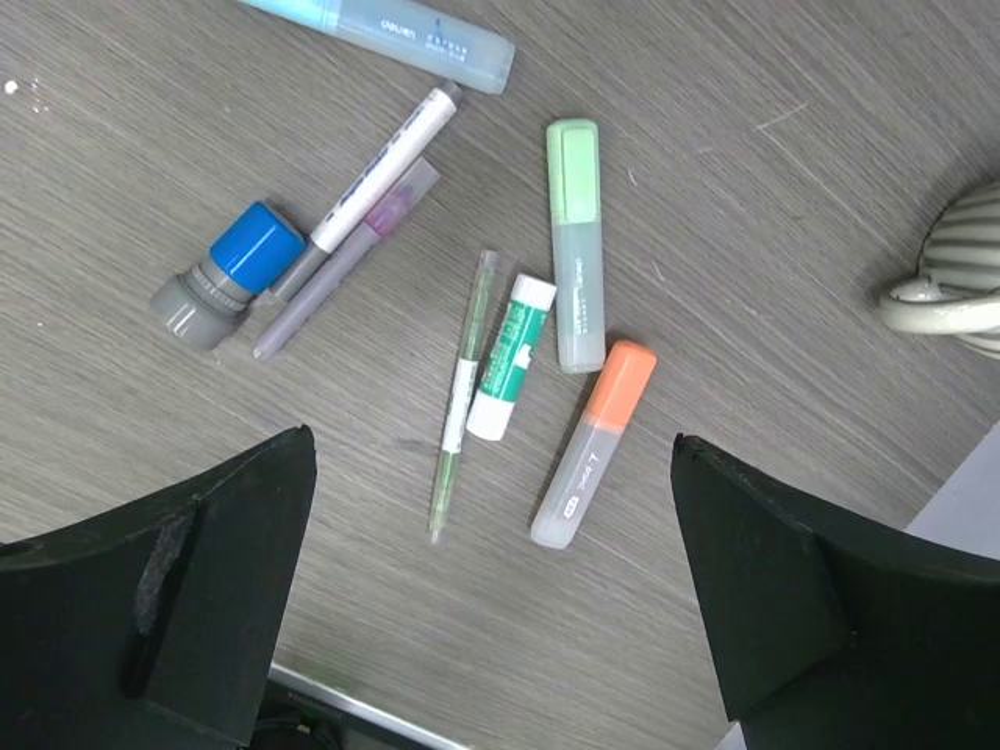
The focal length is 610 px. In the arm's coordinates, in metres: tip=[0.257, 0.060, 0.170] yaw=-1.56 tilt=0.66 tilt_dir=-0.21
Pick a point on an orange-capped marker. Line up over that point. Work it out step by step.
Orange-capped marker: at (627, 374)
Going straight down, the gripper lands at: (443, 336)
Offset right in the picture ≈ 0.090 m
Offset up in the picture ≈ -0.018 m
Picture right, in the arm's axes = (cos(yaw), sin(yaw)) = (cos(-1.56), sin(-1.56)) = (0.011, -1.000)
Picture up, in the arm's axes = (-sin(yaw), cos(yaw)) = (1.000, 0.011)
Move = offset right * picture right + offset up * picture up = 0.090 * (0.011, -1.000) + (-0.018) * (1.000, 0.011) = (-0.017, -0.090) m
New position = tip + move = (0.257, 0.060) + (-0.017, -0.090) = (0.240, -0.030) m
Length of the move = sqrt((-0.017)^2 + (-0.090)^2) = 0.092 m
Lined up to begin with (within 0.02 m)? 0.092 >= 0.02, so no
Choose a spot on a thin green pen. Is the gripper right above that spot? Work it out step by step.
Thin green pen: at (474, 328)
Going straight down, the gripper lands at: (443, 336)
Offset right in the picture ≈ 0.015 m
Offset up in the picture ≈ 0.005 m
Picture right, in the arm's axes = (cos(yaw), sin(yaw)) = (cos(-1.56), sin(-1.56)) = (0.011, -1.000)
Picture up, in the arm's axes = (-sin(yaw), cos(yaw)) = (1.000, 0.011)
Move = offset right * picture right + offset up * picture up = 0.015 * (0.011, -1.000) + 0.005 * (1.000, 0.011) = (0.005, -0.015) m
New position = tip + move = (0.257, 0.060) + (0.005, -0.015) = (0.262, 0.045) m
Length of the move = sqrt(0.005^2 + (-0.015)^2) = 0.016 m
Lined up (within 0.02 m)? 0.016 < 0.02, so yes
